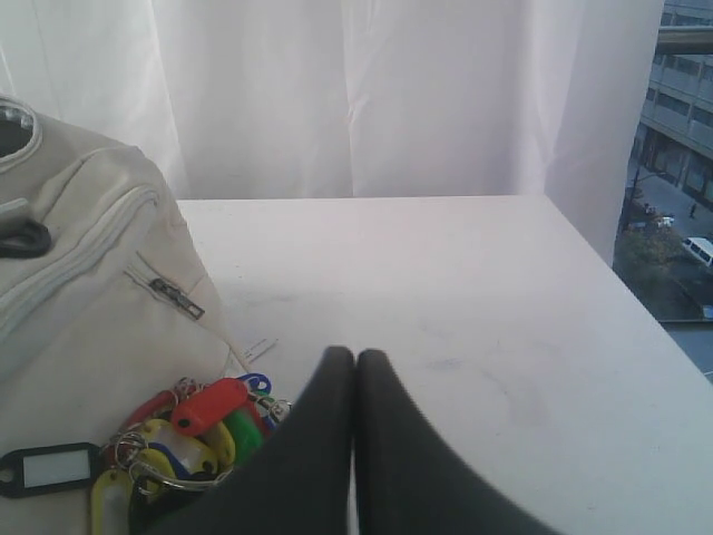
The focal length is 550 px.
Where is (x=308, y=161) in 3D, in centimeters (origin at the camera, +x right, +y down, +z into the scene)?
(-6.9, -12.1, 80.7)

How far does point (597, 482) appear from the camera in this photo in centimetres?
32.6

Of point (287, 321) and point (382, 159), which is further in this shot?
point (382, 159)

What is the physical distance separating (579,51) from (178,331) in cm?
62.4

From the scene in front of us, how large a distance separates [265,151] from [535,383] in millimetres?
532

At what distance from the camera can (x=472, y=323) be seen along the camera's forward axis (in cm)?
47.7

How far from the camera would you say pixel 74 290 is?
0.252m

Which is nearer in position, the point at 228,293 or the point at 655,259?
the point at 228,293

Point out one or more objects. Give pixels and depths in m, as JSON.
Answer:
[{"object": "key tags", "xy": [191, 428], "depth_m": 0.321}]

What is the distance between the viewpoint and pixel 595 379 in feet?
1.339

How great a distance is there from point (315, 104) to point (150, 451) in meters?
0.566

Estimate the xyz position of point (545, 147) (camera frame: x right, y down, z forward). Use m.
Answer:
(0.271, -0.136, 0.787)

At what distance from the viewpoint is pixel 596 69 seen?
2.420ft

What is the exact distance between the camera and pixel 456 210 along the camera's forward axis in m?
0.711

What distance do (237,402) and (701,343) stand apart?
1591 mm

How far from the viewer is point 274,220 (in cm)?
69.8

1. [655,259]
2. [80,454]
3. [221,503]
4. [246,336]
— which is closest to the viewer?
[221,503]

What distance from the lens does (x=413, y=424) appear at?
0.282 feet
